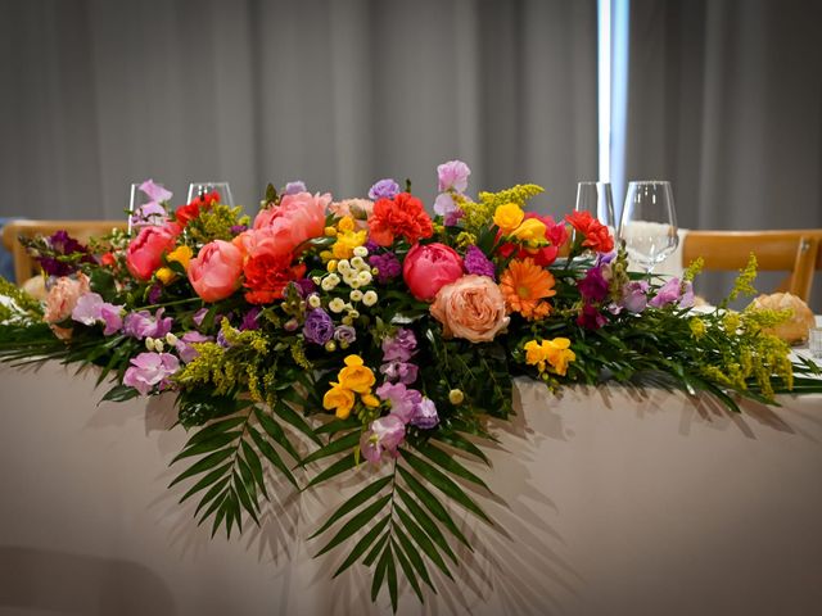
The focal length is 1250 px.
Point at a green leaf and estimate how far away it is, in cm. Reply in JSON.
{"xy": [445, 484], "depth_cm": 127.2}
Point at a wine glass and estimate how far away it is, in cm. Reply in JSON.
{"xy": [649, 223], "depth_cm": 168.3}
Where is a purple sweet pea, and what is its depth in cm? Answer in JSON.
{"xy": [150, 371], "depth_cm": 132.7}
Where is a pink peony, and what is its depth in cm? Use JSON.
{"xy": [287, 225], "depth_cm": 131.2}
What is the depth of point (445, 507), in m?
1.312
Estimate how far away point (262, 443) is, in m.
1.305
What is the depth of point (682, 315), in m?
1.344
